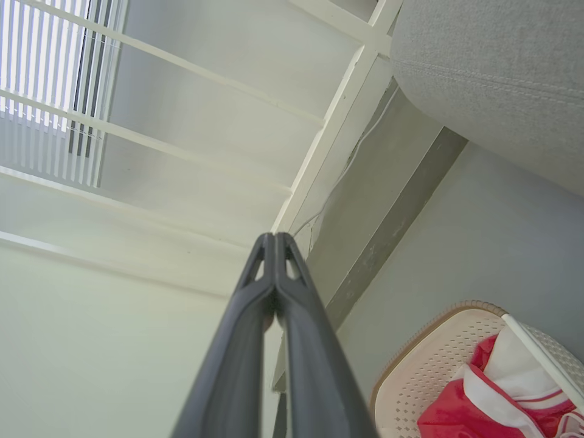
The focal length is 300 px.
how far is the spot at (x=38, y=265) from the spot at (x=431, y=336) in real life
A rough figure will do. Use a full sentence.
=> distance from the spot at (x=431, y=336) to the spot at (x=38, y=265) is roughly 0.99 m
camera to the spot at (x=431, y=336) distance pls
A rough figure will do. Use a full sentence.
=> The spot at (x=431, y=336) lies at roughly 0.45 m from the camera.
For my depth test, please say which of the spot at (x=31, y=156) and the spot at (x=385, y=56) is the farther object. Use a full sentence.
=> Comparing the spot at (x=31, y=156) with the spot at (x=385, y=56), the object at greater depth is the spot at (x=31, y=156).
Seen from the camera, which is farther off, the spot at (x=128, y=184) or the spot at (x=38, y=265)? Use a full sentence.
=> Between the spot at (x=128, y=184) and the spot at (x=38, y=265), the object deeper in the scene is the spot at (x=128, y=184).
